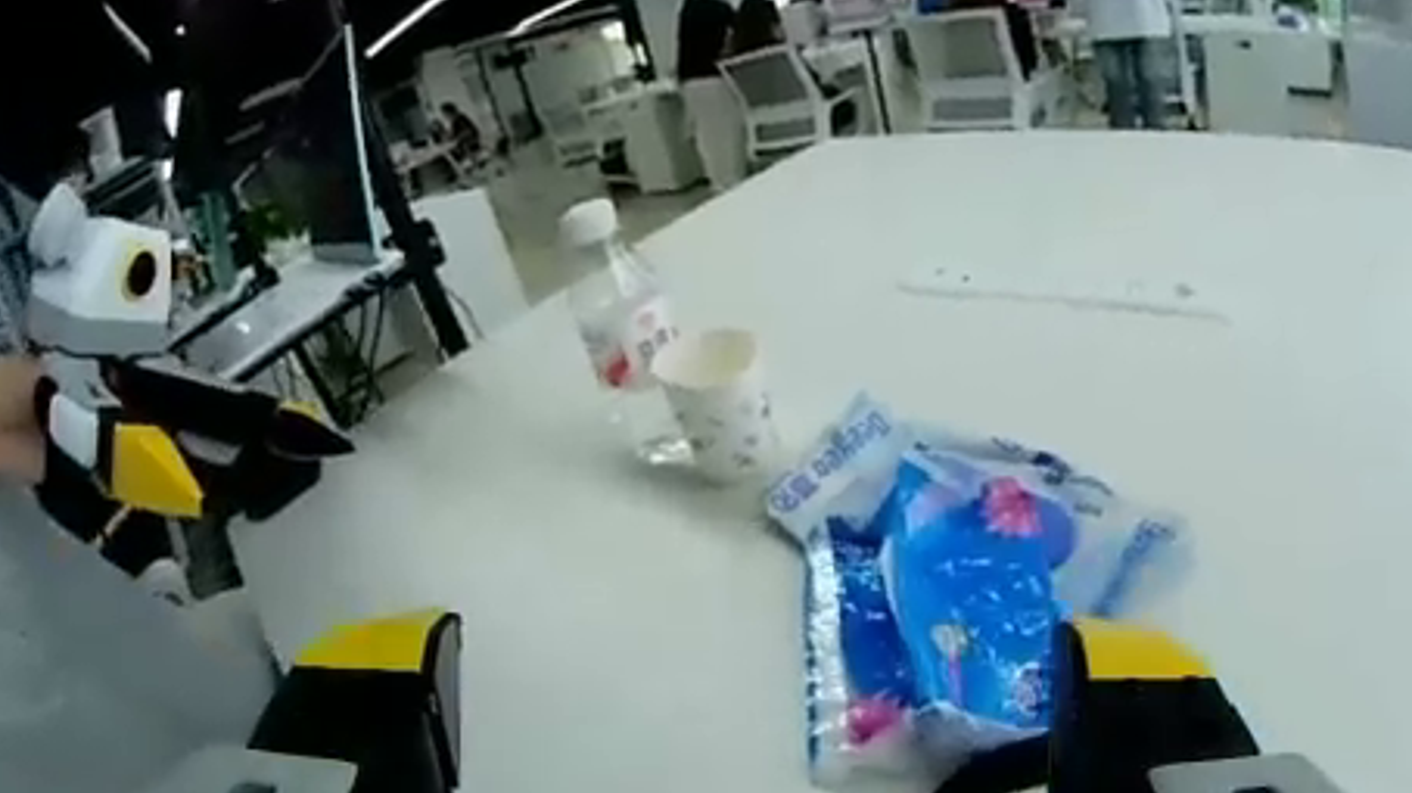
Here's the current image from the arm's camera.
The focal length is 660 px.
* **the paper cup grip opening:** 2 inches
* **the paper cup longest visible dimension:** 4 inches
